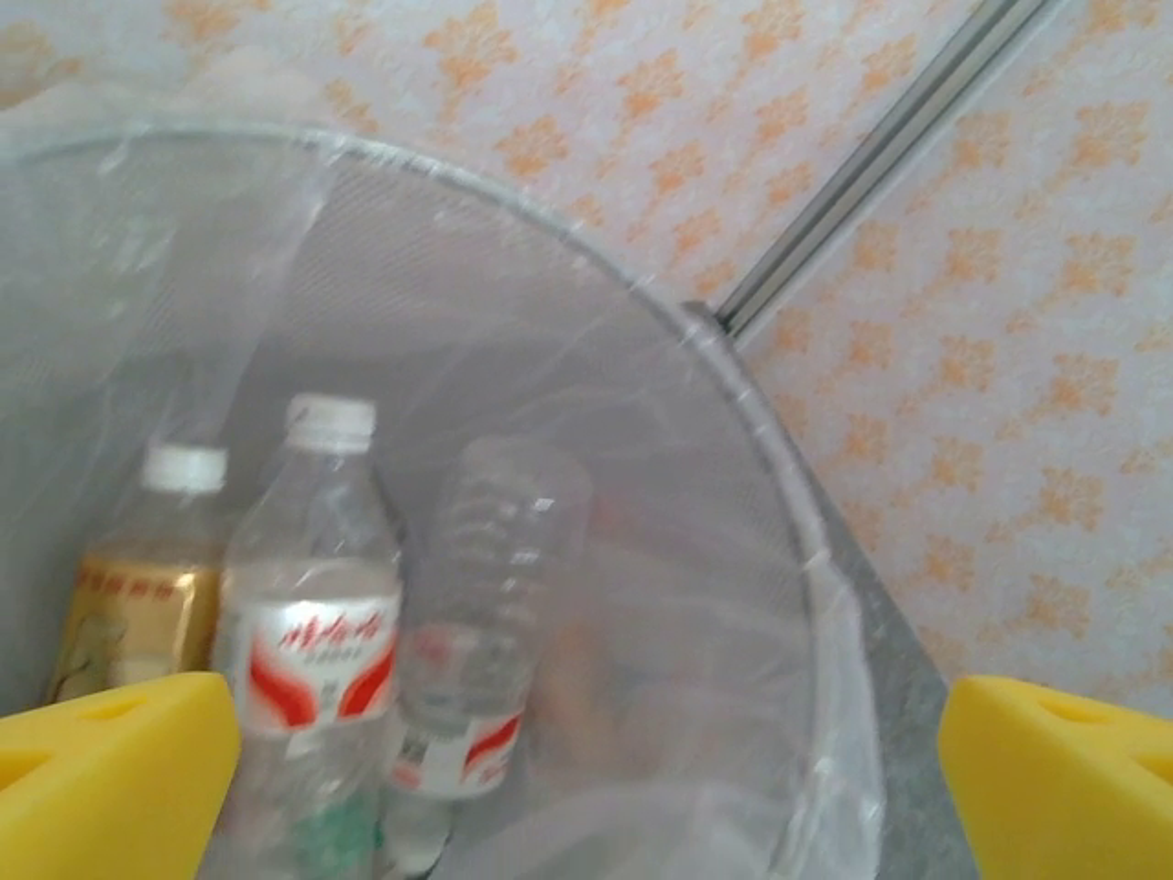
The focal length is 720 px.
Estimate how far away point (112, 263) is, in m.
0.209
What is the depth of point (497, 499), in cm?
28.8
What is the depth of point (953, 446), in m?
0.656
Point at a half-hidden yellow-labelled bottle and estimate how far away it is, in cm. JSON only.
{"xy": [140, 622], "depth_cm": 27.6}
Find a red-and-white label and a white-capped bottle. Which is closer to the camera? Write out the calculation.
Red-and-white label: pixel (459, 765), depth: about 31.5 cm
White-capped bottle: pixel (312, 567), depth: about 26.7 cm
Comparison: 26.7 < 31.5
Answer: white-capped bottle
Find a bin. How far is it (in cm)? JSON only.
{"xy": [202, 270], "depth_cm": 23.2}
